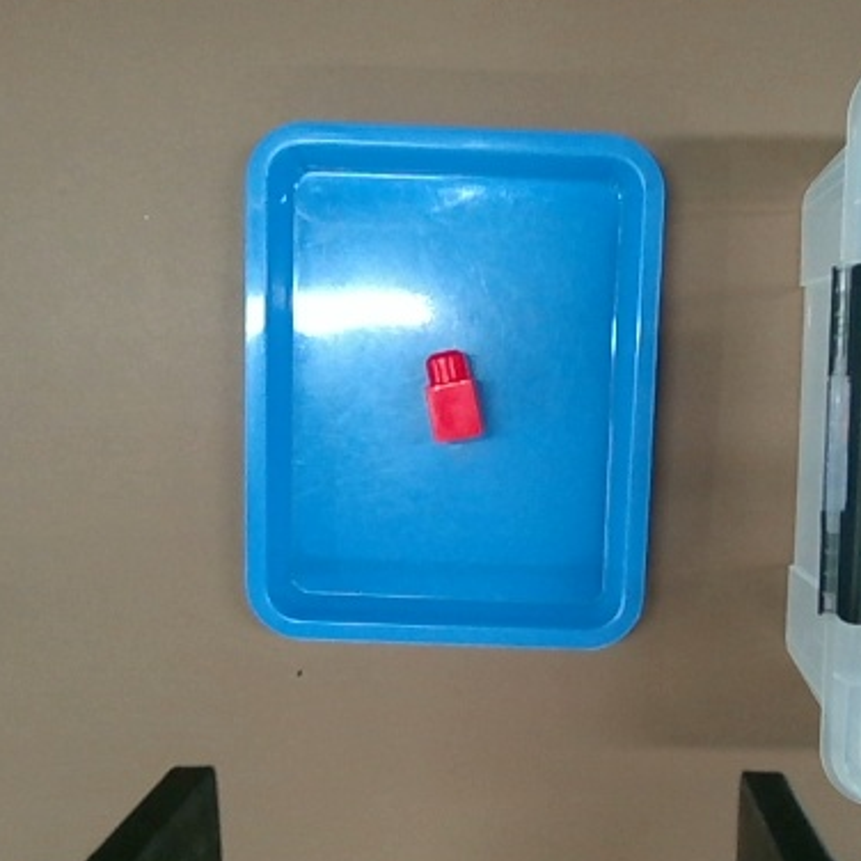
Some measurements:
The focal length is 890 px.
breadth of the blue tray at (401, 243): 268 millimetres
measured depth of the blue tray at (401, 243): 595 millimetres
